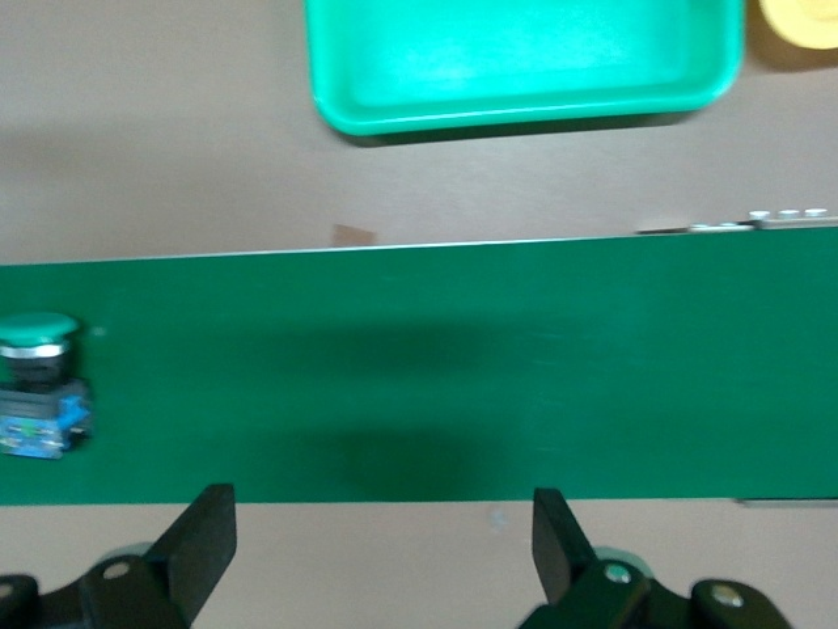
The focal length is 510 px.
If this photo were printed as a transparency, would the green-capped button located at [33, 328] appear on the left or right when viewed face-up?
[1] right
[2] left
[2]
Would the green-capped button located at [33, 328] be in the half of this photo touching the neighbouring image if the neighbour went on the right?
[1] no
[2] yes
[1]
